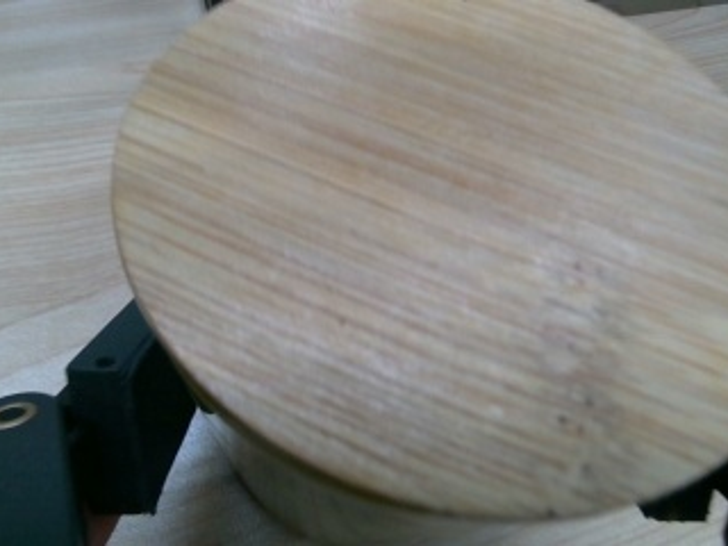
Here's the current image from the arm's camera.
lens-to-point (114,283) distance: 13.1 centimeters
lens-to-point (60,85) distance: 16.6 centimeters
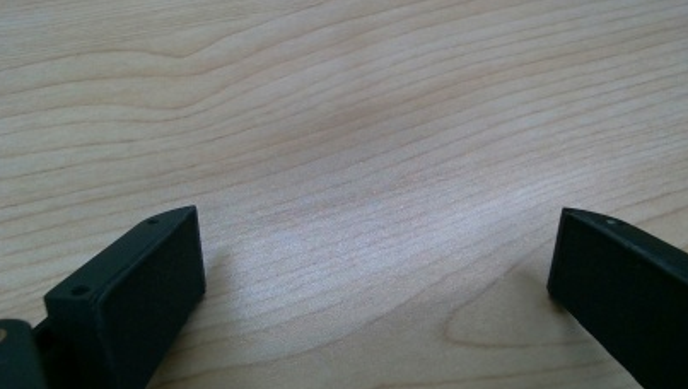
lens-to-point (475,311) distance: 9.5 centimeters
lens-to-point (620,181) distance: 11.2 centimeters
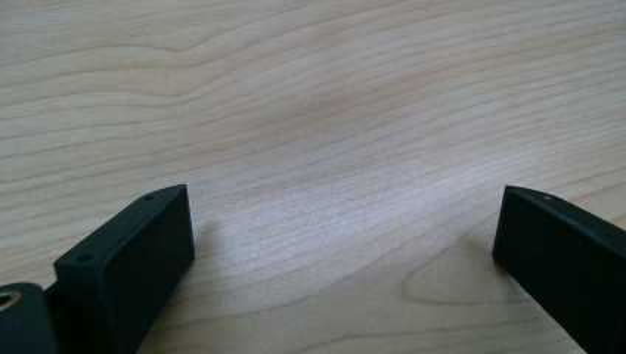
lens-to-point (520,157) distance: 11.2 centimeters
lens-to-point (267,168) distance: 11.1 centimeters
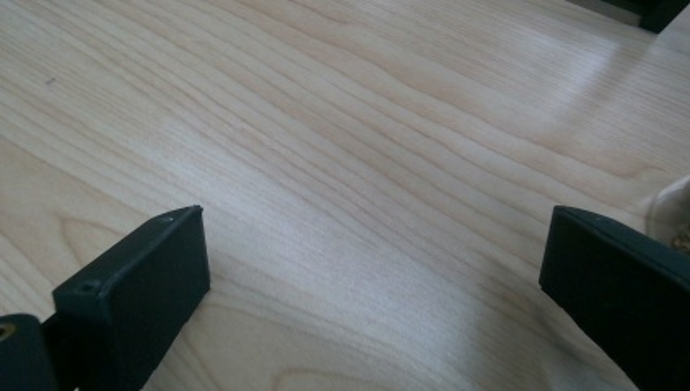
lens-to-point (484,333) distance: 9.6 centimeters
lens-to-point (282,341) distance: 9.1 centimeters
